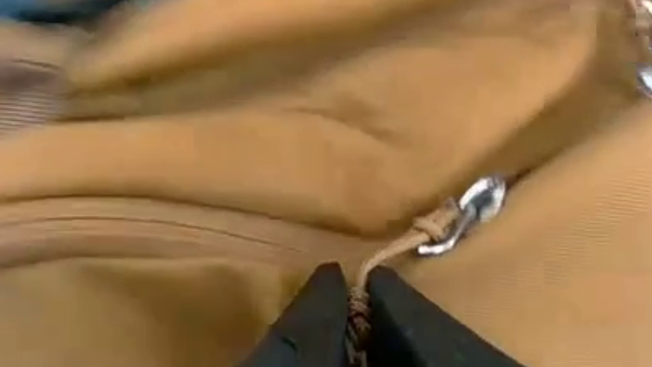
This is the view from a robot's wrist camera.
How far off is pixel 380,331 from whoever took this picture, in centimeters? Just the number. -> 8.3
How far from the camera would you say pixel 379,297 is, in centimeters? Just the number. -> 8.8
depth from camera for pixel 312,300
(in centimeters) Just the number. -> 8.5
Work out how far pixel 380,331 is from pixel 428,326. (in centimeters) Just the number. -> 1.0
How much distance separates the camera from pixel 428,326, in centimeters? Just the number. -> 7.6
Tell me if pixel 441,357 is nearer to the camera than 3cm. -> no
